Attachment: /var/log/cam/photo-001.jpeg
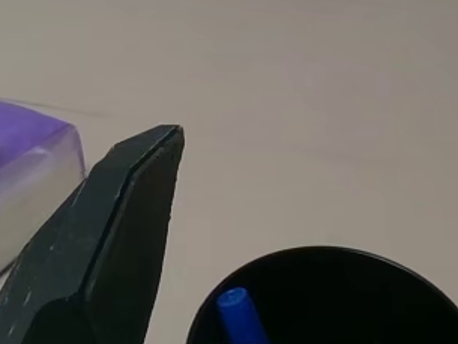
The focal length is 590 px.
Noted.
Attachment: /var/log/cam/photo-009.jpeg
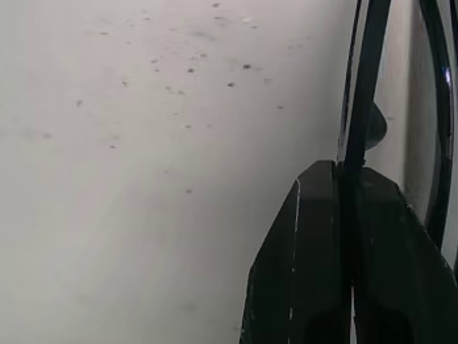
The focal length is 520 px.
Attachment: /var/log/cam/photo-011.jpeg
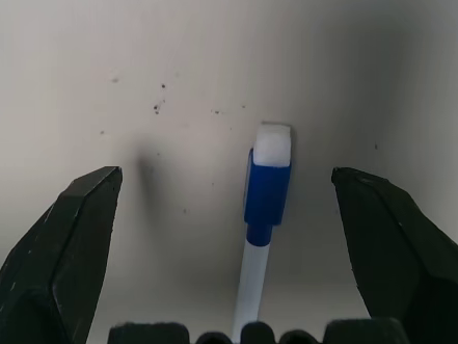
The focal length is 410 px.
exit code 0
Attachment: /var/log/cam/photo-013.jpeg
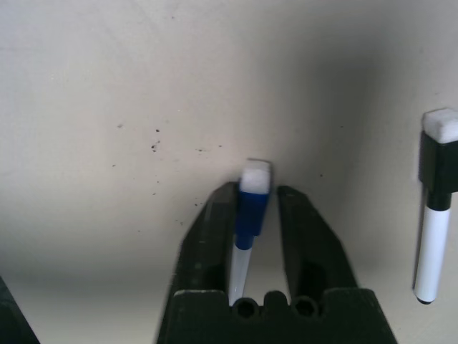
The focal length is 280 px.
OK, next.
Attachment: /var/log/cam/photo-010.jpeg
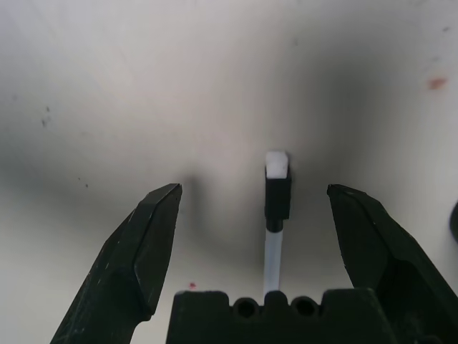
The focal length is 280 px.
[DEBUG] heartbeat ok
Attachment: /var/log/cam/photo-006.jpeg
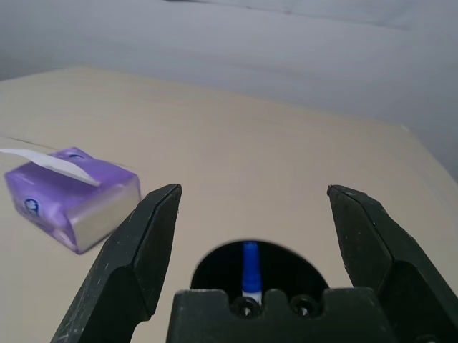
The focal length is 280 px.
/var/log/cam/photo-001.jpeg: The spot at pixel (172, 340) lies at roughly 12.2 inches from the camera.
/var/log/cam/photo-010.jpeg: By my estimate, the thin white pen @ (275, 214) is 5.0 inches from the camera.
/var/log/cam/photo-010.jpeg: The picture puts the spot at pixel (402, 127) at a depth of 4.1 inches.
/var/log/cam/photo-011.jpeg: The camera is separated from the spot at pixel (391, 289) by 3.7 inches.
